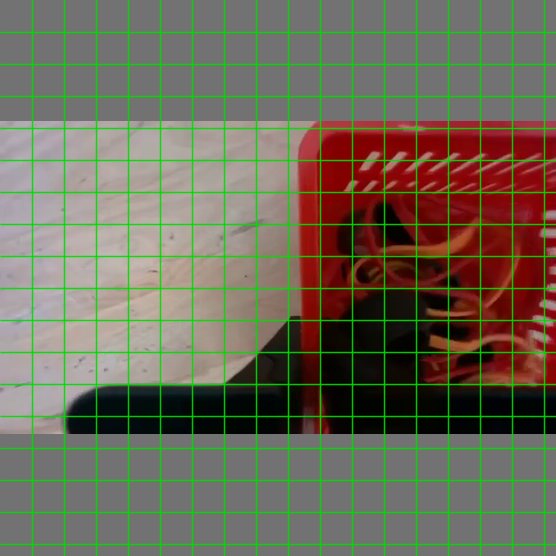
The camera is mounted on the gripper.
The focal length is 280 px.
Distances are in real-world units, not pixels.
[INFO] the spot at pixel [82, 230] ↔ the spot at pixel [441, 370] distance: 17.9 cm
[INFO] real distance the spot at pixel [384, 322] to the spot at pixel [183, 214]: 9.9 cm
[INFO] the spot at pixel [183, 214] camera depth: 12.8 cm
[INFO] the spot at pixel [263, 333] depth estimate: 14.1 cm
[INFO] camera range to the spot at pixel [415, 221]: 12.1 cm
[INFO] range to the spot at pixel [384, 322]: 11.1 cm
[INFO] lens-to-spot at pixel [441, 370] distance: 12.7 cm
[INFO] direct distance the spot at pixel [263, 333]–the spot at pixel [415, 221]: 8.8 cm
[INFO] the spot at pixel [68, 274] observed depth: 13.7 cm
